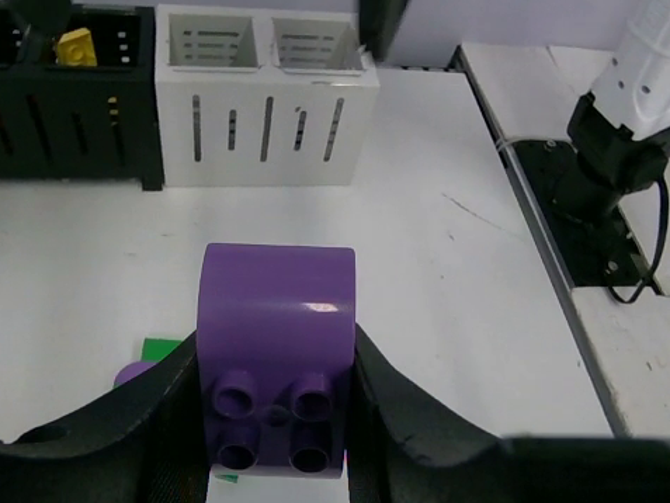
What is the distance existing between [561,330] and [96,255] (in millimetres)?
429

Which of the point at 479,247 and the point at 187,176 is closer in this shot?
the point at 187,176

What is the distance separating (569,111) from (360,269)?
1.262 ft

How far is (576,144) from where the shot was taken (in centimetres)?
53.2

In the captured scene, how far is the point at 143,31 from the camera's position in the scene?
0.464 meters

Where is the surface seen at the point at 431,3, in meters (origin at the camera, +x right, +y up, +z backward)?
(0.120, 0.309, -0.699)

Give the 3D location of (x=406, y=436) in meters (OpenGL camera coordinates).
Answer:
(0.010, -0.025, -0.075)

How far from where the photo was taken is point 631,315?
1.770ft

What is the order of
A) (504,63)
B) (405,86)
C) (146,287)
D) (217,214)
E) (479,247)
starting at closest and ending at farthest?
(146,287) → (217,214) → (479,247) → (405,86) → (504,63)

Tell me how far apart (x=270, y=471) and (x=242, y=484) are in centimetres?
29.5

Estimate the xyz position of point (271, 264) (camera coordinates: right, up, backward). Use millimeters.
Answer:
(-13, -3, -111)

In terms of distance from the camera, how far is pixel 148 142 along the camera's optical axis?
0.481 metres

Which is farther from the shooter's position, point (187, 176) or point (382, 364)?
point (187, 176)

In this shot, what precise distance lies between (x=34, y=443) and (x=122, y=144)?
452 mm

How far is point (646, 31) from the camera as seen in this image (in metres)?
0.423

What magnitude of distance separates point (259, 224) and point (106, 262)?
0.474 feet

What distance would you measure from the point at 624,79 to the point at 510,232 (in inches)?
7.06

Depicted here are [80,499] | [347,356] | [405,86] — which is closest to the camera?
[80,499]

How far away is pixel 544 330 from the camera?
1.690 ft

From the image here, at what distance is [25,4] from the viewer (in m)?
0.110

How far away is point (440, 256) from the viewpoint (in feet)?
1.790

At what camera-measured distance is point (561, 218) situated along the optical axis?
589mm

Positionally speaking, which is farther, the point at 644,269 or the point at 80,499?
the point at 644,269
